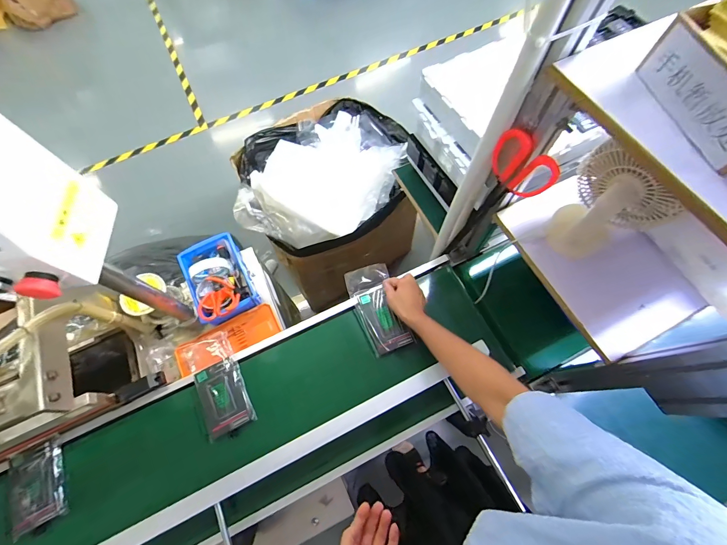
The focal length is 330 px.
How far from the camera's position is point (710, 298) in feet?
1.69

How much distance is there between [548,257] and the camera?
61.7 cm

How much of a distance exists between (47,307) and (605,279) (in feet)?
3.17

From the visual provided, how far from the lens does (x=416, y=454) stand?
49.44 inches

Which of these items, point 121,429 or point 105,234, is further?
point 121,429

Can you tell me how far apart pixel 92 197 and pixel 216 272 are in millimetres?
385

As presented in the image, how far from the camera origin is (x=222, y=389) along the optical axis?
64.0 cm

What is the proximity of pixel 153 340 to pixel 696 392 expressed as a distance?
3.222ft

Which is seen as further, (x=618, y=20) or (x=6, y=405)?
(x=618, y=20)

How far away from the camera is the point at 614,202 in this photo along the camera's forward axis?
497 millimetres

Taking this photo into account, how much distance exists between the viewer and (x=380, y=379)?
64.8 centimetres

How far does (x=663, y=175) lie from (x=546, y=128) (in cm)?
15.7

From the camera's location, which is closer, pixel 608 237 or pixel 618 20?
pixel 608 237

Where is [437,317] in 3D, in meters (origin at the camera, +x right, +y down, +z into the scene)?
(0.185, 0.114, 0.828)

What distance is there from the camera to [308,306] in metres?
1.53

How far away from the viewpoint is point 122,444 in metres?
0.69

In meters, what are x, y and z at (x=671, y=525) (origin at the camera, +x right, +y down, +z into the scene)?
(0.196, 0.161, 0.212)

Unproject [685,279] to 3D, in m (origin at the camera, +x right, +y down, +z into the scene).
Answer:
(0.523, 0.011, 0.534)

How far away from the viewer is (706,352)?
1.252ft

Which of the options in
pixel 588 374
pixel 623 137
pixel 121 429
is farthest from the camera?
pixel 121 429

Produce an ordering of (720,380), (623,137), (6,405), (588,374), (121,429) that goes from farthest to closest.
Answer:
1. (121,429)
2. (588,374)
3. (6,405)
4. (720,380)
5. (623,137)

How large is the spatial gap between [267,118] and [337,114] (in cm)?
89.0

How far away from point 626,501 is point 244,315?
2.442 feet
